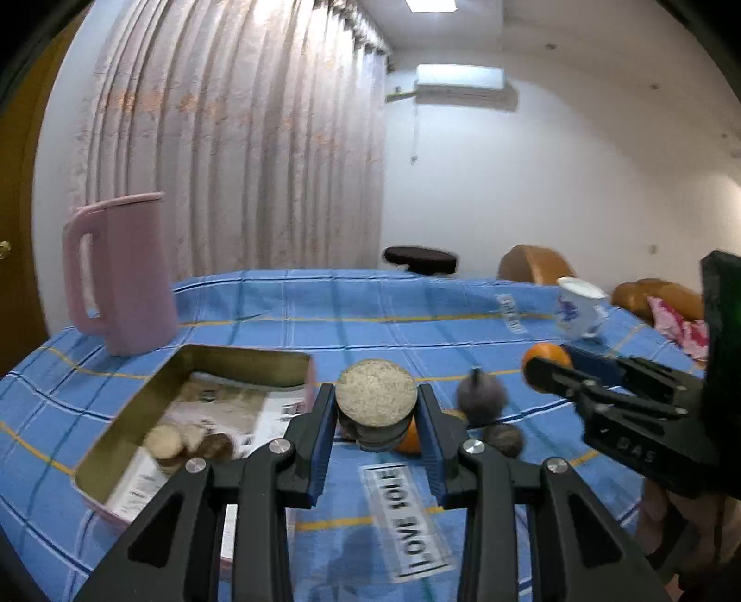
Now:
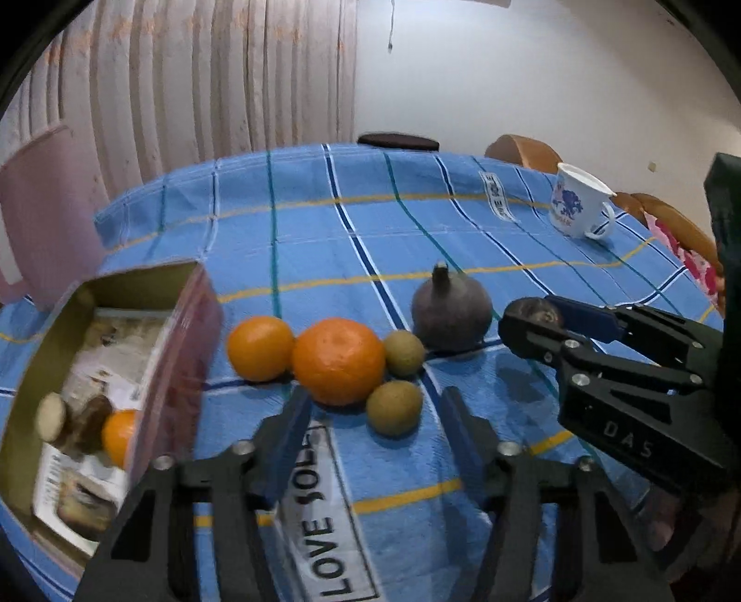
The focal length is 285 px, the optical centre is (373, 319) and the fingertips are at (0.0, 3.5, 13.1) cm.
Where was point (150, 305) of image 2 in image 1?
[249, 379]
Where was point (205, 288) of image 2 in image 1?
[316, 376]
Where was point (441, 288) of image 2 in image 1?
[476, 384]
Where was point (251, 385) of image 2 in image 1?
[347, 441]
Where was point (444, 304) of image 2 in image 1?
[479, 393]
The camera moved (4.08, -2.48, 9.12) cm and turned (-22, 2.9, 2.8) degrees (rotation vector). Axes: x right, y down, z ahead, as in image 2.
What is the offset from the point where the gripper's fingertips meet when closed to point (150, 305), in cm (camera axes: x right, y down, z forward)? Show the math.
In image 1: (249, 379)
Lens distortion: too large to triangulate
Depth by eye ≈ 17.7 cm
Right of the camera ≈ -17.8 cm
Down from the camera ≈ -1.1 cm
Offset = (right, down, depth) − fingertips = (-17.8, -1.1, 17.7) − (0.0, 3.5, 13.1) = (-17.8, -4.6, 4.6) cm
Is that point where the fingertips would close? no
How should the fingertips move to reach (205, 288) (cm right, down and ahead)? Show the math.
In image 1: (316, 376)
Lens distortion: too large to triangulate
Depth by eye ≈ 15.5 cm
Right of the camera ≈ -10.5 cm
Down from the camera ≈ -1.9 cm
Offset = (right, down, depth) − fingertips = (-10.5, -1.9, 15.5) − (0.0, 3.5, 13.1) = (-10.5, -5.4, 2.4) cm
Is that point where the fingertips would close? no
